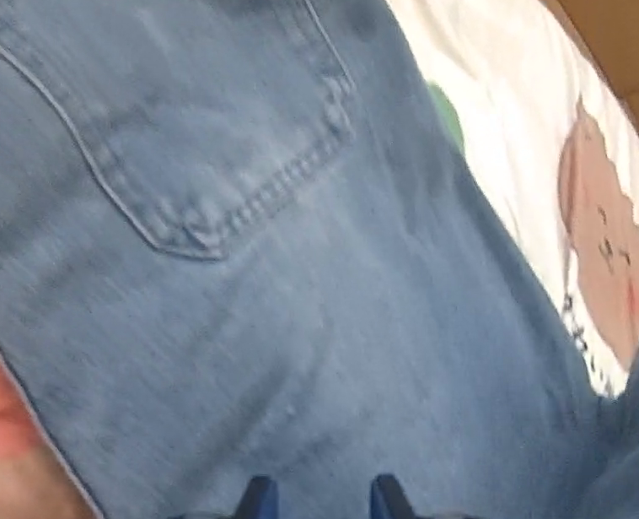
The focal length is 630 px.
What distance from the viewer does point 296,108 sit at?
29.6 centimetres

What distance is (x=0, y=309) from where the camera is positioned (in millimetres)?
194

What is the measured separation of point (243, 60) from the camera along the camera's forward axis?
281mm

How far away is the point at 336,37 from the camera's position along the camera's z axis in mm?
315

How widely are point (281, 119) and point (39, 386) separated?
0.16 metres

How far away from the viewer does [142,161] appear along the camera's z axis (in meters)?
0.24

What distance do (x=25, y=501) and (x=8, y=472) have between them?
0.01 metres

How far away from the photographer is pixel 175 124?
9.93 inches

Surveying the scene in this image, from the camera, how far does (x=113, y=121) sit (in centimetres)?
23.2

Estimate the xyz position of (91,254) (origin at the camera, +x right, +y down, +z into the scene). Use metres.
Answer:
(-0.082, -0.003, 0.215)

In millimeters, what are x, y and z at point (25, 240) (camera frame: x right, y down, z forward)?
(-103, -9, 203)

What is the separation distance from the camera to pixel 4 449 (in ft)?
0.62

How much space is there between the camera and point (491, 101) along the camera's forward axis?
0.46 m

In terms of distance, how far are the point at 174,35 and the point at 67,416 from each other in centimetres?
16.6

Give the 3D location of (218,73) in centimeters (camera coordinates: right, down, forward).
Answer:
(-4.5, -8.4, 27.1)

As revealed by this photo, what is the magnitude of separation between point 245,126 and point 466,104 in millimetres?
218
